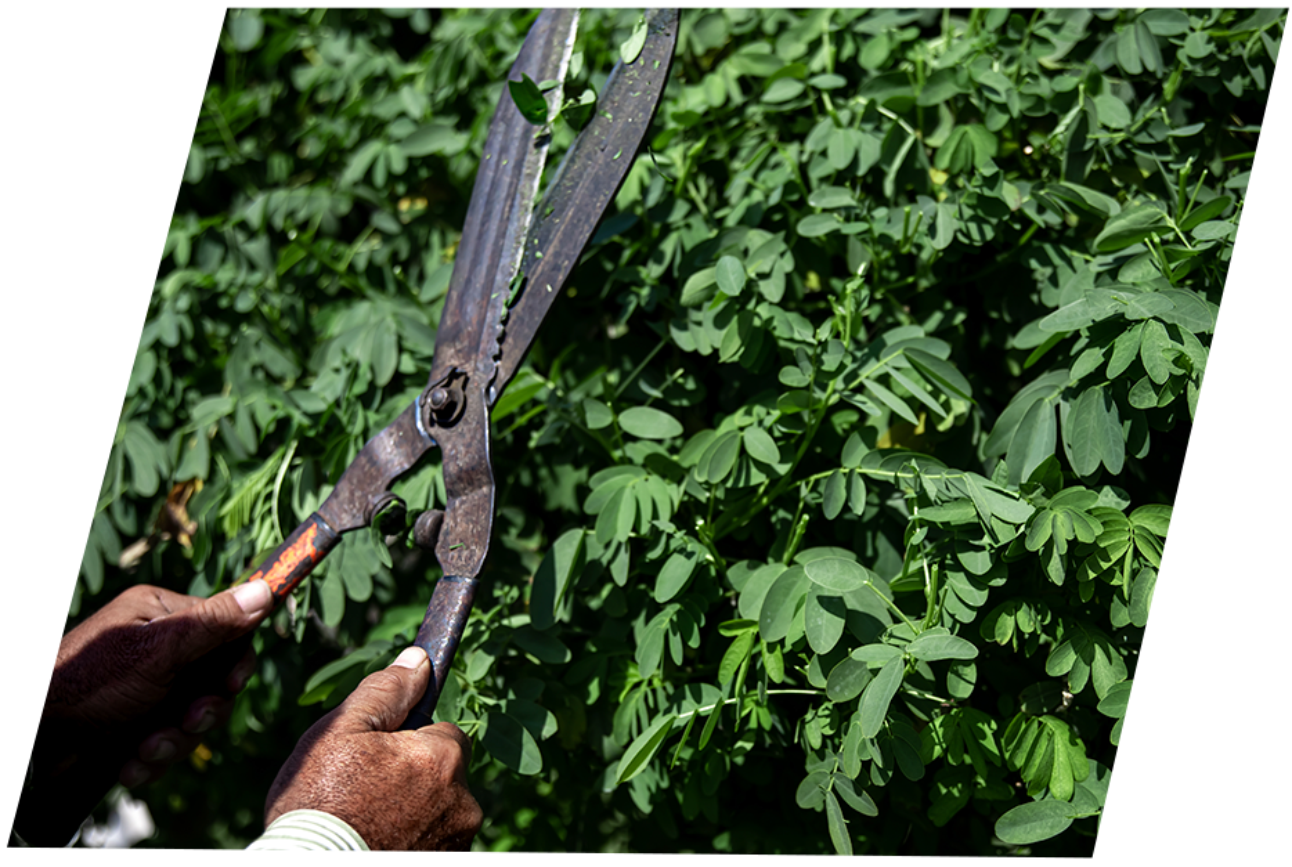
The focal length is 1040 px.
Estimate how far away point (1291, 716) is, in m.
0.509
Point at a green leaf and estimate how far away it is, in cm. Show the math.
Position in the image: (556, 577)
Endpoints: (536, 628), (576, 528)
Size in pixels = sqrt((576 - 536)^2 + (628 - 528)^2) = 108 px
Actual size: about 5.6 cm
Distance from the camera = focal length * actual size / size in pixels = 1040 * 5.6 / 108 = 53.9 cm
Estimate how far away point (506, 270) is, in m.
0.540
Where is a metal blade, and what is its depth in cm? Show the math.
Position in the image: (488, 299)
Endpoints: (443, 569), (547, 8)
Size in pixels = sqrt((547 - 443)^2 + (569 - 8)^2) = 571 px
Actual size: about 29.8 cm
Distance from the camera = focal length * actual size / size in pixels = 1040 * 29.8 / 571 = 54.3 cm
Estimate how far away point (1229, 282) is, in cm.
51.7
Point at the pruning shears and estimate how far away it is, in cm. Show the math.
Position in the image: (493, 322)
Endpoints: (404, 726), (653, 7)
Size in pixels = sqrt((653 - 404)^2 + (726 - 7)^2) = 761 px
Actual size: about 39.4 cm
Distance from the camera = focal length * actual size / size in pixels = 1040 * 39.4 / 761 = 53.8 cm
